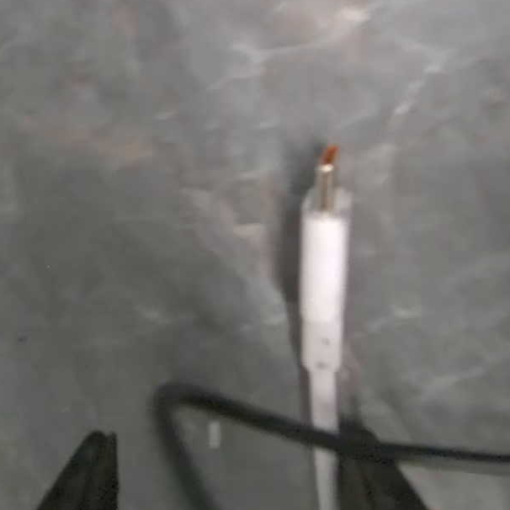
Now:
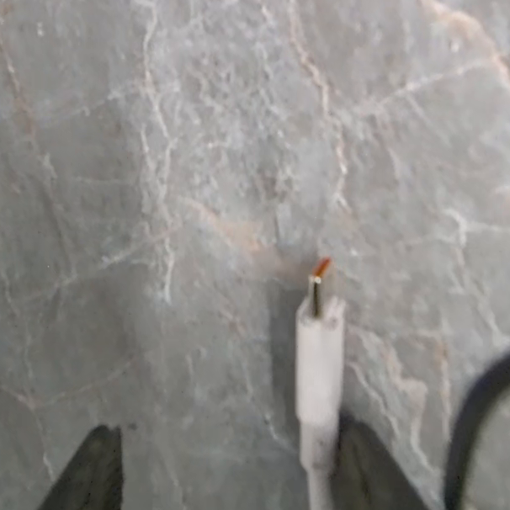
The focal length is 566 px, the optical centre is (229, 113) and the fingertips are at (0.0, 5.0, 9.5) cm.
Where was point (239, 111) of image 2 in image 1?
[20, 3]
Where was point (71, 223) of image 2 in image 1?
out of view
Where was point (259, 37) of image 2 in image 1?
out of view
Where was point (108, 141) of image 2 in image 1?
out of view
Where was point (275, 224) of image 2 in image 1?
[85, 108]
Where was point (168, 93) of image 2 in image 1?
out of view
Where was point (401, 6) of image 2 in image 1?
out of view
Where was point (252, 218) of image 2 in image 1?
[64, 109]
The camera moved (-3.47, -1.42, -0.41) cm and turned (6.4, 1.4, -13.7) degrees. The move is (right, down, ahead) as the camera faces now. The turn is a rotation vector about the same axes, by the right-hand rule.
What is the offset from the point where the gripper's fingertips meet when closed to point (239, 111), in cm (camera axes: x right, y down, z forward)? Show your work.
Same point in image 1: (20, 3)
Lens distortion: small
Corrected for the turn = (20, 3) rotated by (-6.4, -1.4, 13.7) degrees = (33, 19)
Parallax in x = 33 - 239 = -206 px
Pixels from centre = 33 - 229 = -196 px
Depth = (focal length * move right - pixels from centre * move ahead) / parallax = (566 * (-3.47) - (-196) * (-0.41)) / (-206) = (-1964.02 - 80.36) / (-206) = -2044.38 / (-206) = 9.9 cm
Right of the camera = (x - centre x) * depth / focal length = (239 - 229) * 9.9 / 566 = 0.2 cm
Down from the camera = (y - centre y) * depth / focal length = (111 - 113) * 9.9 / 566 = 0.0 cm
Offset = (right, down, depth) - fingertips = (0.2, 0.0, 9.9) - (0.0, 5.0, 9.5) = (0.2, -5.0, 0.4) cm
Would closing now pinch that exact spot? no
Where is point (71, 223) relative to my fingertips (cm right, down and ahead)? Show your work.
Same point in image 1: out of view, so can't triangulate
Depth by eye: about 11.0 cm
Right of the camera = (x - centre x) * depth / focal length = (71 - 229) * 11.0 / 566 = -3.1 cm
Down from the camera = (y - centre y) * depth / focal length = (223 - 113) * 11.0 / 566 = 2.1 cm
Offset = (right, down, depth) - fingertips = (-3.1, 2.1, 11.0) - (0.0, 5.0, 9.5) = (-3.1, -2.9, 1.5) cm
Would closing now pinch that exact spot? no
